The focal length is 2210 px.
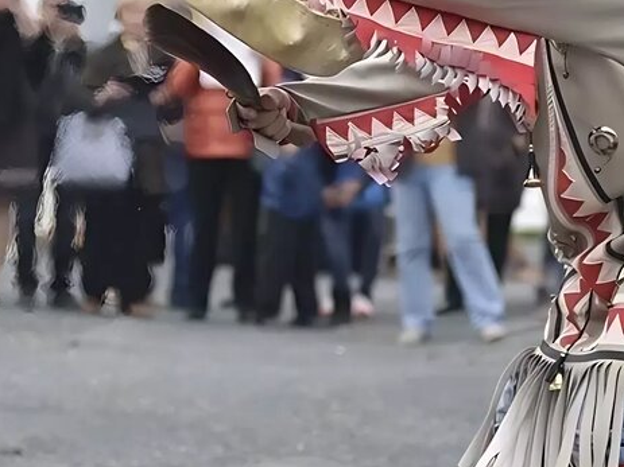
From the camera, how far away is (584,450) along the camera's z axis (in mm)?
4288

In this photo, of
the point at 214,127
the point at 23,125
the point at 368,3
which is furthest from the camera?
the point at 214,127

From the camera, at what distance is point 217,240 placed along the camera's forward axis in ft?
42.5

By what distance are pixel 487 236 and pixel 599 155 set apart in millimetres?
9686

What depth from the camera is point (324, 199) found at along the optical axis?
13.4 m

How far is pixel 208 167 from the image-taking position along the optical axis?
13061mm

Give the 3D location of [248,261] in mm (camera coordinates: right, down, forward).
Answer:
(-381, 170, 13287)

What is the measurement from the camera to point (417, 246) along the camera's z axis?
12189mm

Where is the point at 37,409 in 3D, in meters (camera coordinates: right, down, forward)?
(-1.15, 0.74, 9.24)

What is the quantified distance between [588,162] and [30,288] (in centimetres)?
799

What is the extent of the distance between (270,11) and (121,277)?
28.0 ft

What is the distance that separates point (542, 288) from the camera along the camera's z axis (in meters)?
14.2

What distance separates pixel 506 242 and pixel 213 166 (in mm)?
2039

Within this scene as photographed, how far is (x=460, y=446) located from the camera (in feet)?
28.7

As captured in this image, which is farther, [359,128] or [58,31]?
[58,31]

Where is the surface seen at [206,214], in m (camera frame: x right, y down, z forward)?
(-0.62, -0.11, 13.03)

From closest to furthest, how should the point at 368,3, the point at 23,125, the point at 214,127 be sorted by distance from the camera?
the point at 368,3
the point at 23,125
the point at 214,127

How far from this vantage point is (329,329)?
1301 centimetres

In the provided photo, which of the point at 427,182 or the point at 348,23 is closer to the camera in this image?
the point at 348,23

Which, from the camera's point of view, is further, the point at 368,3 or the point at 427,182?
the point at 427,182

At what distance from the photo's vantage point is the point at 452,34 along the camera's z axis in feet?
13.9

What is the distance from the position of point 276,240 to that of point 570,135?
28.2 ft

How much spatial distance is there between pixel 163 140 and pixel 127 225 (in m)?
0.62
